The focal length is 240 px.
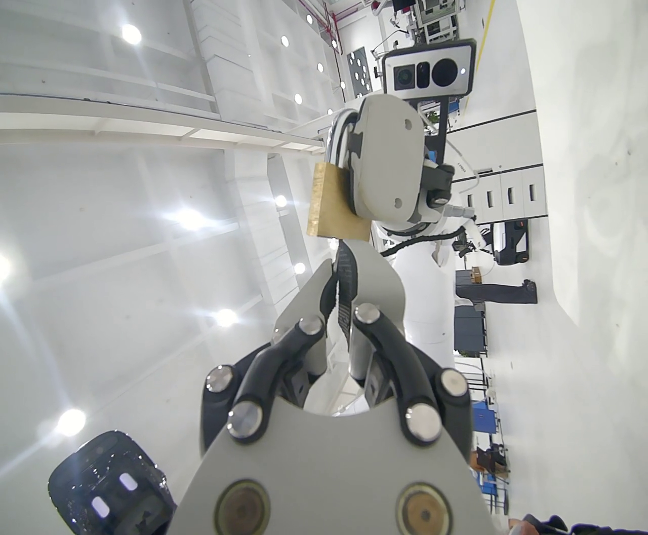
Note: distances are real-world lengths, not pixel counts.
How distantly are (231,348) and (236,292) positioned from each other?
90.8 centimetres

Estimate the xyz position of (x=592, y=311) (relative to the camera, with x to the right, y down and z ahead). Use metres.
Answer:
(0.352, 0.078, 0.302)

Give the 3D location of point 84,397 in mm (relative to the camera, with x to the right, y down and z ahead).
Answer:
(-2591, 1523, 2261)

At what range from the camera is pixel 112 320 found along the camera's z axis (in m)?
2.595

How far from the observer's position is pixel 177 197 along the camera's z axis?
10.816 feet

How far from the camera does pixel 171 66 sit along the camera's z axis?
322.1cm

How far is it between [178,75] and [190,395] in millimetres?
4558

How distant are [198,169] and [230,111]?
41.97 inches

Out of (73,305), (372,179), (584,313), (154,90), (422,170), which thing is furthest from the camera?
(154,90)

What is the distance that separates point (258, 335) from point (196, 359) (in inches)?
44.02

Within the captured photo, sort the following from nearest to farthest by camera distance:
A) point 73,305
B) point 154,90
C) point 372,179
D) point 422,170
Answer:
point 372,179 → point 422,170 → point 73,305 → point 154,90

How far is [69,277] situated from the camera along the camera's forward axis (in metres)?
2.303

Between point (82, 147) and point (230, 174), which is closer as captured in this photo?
point (82, 147)

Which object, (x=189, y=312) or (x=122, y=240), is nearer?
(x=122, y=240)

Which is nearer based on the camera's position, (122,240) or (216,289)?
(122,240)

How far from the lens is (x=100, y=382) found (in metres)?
2.409

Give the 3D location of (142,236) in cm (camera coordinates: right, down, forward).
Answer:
(-237.4, -21.8, 296.2)

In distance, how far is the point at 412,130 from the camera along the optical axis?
127 mm

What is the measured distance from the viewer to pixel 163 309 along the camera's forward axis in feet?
10.081

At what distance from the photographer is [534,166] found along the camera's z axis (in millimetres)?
1514

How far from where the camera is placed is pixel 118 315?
2655 millimetres

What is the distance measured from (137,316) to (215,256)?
4.243ft

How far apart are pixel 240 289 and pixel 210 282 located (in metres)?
0.530
